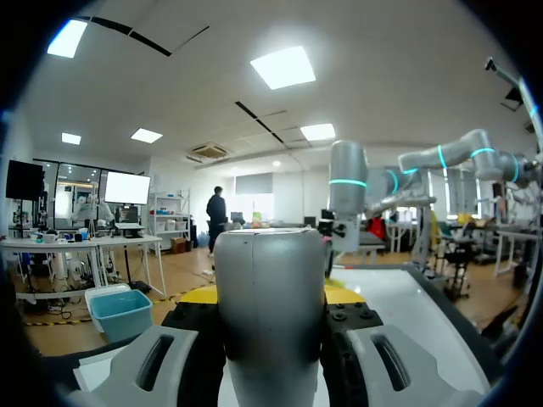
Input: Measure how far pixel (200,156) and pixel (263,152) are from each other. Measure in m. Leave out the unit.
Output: 1.702
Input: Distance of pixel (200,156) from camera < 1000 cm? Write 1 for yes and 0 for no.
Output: 1
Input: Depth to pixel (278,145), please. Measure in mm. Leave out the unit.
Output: 4037
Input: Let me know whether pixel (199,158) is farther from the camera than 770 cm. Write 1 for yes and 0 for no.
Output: 0
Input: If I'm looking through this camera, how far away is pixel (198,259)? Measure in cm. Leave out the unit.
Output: 353.0
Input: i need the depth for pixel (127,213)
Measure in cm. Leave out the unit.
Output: 164.1
